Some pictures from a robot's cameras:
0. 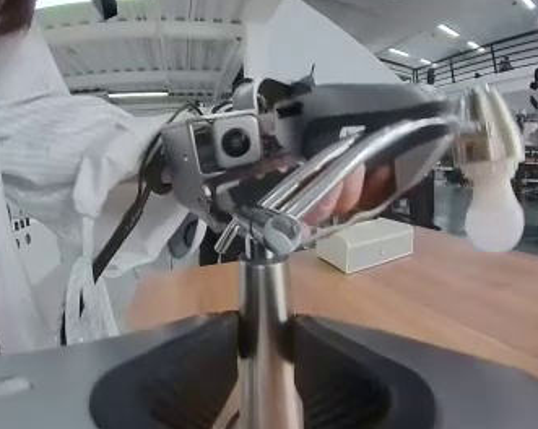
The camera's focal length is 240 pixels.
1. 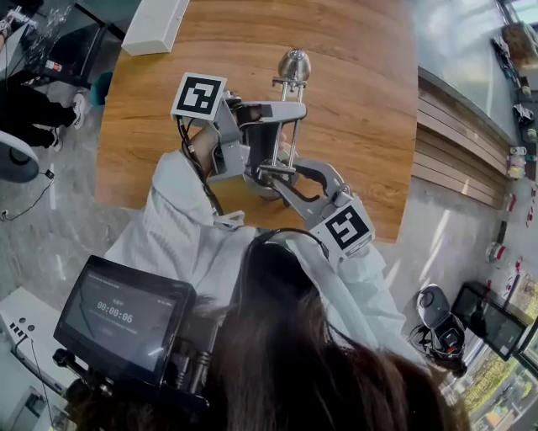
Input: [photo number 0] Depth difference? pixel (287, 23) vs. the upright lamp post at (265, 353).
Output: Around 2.78 m.
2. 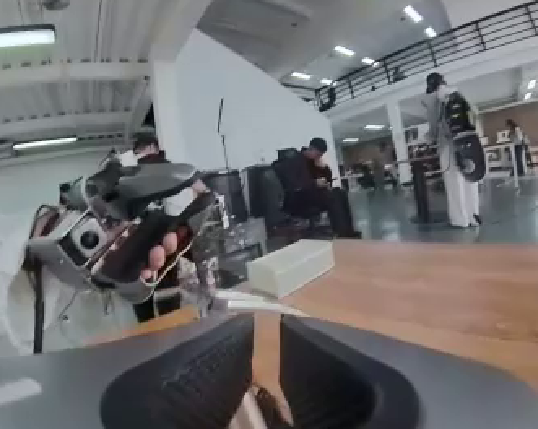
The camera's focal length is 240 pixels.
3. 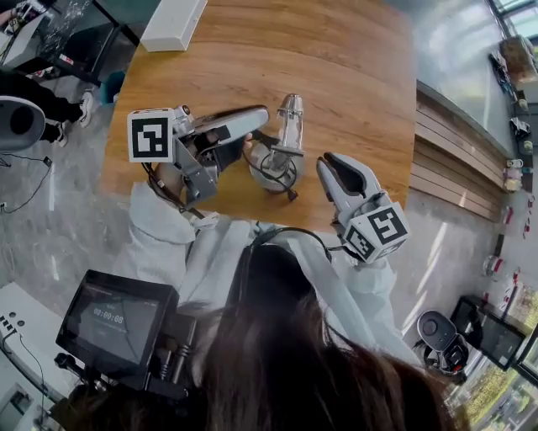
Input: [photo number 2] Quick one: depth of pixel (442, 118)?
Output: Around 1.87 m.
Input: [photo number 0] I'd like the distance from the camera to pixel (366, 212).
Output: Around 0.12 m.
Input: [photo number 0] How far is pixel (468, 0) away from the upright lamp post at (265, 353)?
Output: Around 8.05 m.
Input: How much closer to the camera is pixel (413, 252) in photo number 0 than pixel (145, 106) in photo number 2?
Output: 2.90 m.
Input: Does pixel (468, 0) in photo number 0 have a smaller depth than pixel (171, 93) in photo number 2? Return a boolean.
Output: False
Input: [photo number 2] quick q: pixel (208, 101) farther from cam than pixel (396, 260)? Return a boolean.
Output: True
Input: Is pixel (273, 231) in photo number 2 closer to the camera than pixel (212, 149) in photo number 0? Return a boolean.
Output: False
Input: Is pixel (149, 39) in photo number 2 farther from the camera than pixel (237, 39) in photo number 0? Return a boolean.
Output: False
